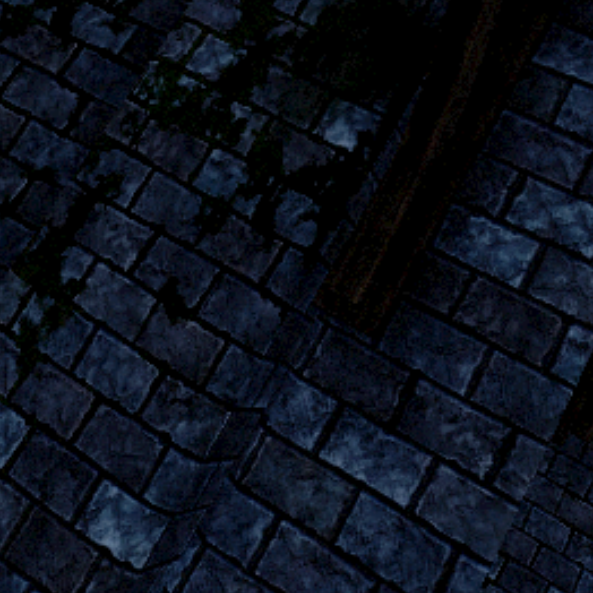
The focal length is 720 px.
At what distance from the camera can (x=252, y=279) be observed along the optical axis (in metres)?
2.50

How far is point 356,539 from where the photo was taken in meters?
2.27

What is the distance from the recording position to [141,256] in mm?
2628

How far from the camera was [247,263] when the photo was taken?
99.0 inches

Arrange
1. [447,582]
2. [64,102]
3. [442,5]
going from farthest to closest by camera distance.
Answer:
[64,102]
[442,5]
[447,582]

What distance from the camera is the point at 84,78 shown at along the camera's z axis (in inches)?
125

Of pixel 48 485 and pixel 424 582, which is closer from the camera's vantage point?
pixel 424 582

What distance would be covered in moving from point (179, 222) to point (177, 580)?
1.12 m

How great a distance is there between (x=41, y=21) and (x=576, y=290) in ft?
8.53

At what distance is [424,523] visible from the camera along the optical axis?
2222 millimetres

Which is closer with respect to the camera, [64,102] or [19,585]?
[19,585]

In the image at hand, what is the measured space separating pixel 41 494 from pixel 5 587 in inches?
10.9

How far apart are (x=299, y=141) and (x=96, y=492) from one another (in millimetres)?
1308

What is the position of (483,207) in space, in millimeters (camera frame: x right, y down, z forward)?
(622, -298, 2317)

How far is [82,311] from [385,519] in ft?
4.05

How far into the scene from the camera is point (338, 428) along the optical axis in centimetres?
234

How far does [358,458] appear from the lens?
2308mm

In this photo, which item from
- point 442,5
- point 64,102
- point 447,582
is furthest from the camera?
point 64,102

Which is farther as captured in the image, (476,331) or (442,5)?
(442,5)

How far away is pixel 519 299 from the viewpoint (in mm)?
2240

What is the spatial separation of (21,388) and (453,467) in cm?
146

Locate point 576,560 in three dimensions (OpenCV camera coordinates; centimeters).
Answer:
(183, 168, 479)

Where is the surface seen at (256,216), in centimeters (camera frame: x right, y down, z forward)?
(-12, -29, 254)
